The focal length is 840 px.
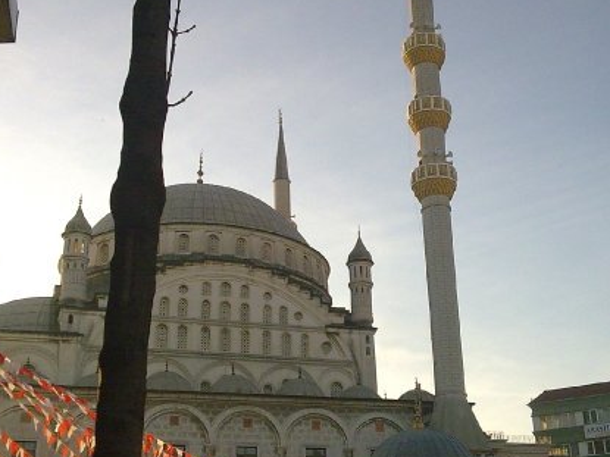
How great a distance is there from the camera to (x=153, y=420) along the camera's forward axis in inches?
1377

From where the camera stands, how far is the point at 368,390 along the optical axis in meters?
40.5

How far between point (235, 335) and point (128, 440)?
37603 mm

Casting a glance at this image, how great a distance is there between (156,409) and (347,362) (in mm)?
11908

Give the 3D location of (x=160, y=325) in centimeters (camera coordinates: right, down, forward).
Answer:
(-704, 475, 4101)

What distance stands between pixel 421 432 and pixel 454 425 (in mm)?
7227

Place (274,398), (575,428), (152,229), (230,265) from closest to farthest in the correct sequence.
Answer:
(152,229) → (274,398) → (230,265) → (575,428)

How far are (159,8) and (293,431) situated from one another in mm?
32577

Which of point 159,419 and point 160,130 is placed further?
point 159,419

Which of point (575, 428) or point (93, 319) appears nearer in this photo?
point (93, 319)

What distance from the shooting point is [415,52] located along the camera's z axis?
43083 mm

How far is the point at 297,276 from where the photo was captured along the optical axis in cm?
4664

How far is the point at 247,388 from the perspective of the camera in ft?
125

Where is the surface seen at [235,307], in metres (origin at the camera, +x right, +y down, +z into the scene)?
(-3.51, 4.04, 42.64)

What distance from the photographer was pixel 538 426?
6158cm

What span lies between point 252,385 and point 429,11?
21319 millimetres

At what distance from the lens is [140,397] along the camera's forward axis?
187 inches

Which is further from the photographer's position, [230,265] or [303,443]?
[230,265]

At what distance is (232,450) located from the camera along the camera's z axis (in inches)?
1396

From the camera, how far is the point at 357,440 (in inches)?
1476

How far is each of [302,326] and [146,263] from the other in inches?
1525

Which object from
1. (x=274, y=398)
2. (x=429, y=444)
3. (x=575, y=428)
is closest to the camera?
(x=429, y=444)

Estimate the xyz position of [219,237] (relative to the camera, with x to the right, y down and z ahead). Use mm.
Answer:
(-4680, 495, 46259)
